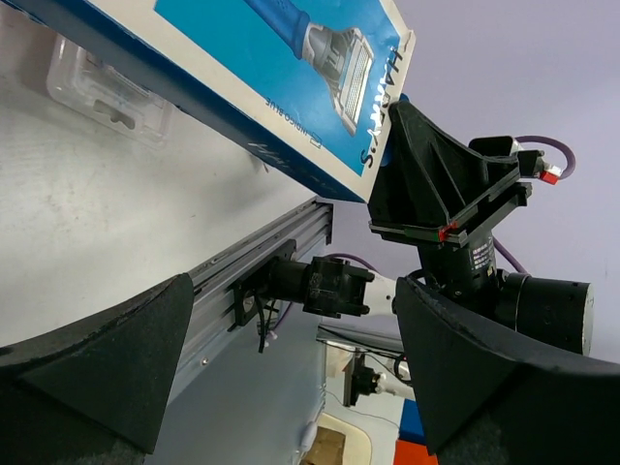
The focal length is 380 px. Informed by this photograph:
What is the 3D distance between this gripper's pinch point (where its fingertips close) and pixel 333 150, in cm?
7.6

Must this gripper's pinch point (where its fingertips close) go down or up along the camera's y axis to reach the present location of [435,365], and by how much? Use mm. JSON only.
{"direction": "down", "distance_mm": 18}

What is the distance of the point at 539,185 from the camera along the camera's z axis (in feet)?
2.324

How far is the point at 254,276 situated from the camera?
53.2 cm

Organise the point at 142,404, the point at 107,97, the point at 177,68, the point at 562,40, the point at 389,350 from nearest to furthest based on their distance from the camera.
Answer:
1. the point at 142,404
2. the point at 177,68
3. the point at 107,97
4. the point at 562,40
5. the point at 389,350

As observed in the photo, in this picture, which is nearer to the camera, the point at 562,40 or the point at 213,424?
the point at 213,424

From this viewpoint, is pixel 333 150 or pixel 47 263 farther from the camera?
pixel 47 263

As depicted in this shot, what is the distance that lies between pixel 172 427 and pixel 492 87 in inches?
28.57

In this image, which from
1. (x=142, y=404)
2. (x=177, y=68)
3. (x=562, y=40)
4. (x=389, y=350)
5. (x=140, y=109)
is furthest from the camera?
(x=389, y=350)

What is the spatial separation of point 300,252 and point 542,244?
47.1cm

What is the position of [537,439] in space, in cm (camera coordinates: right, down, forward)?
(3.7, 3.3, 6.1)

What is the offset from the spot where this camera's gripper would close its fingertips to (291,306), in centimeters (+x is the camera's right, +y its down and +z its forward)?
(-2.5, 10.7, 52.8)

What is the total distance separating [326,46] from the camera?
0.580ft

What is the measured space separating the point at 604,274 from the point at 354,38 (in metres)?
0.770

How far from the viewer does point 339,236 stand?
87.9 centimetres

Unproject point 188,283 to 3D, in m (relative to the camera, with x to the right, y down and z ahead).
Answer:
(-0.045, 0.018, 0.145)

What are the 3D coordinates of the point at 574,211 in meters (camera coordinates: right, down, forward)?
(0.497, -0.047, 0.701)

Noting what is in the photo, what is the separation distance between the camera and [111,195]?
0.974ft

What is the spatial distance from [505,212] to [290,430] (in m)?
0.707

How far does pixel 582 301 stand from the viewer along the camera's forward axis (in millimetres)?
251

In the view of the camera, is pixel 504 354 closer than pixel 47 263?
Yes

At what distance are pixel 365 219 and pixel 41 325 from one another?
67.1cm

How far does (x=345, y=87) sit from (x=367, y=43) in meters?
0.030

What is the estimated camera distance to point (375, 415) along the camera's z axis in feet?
8.754

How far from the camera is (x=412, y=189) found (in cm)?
24.4

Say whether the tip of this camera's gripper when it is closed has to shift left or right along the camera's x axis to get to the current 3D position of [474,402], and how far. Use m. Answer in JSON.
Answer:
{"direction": "right", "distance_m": 0.040}

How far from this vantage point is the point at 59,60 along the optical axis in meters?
0.223
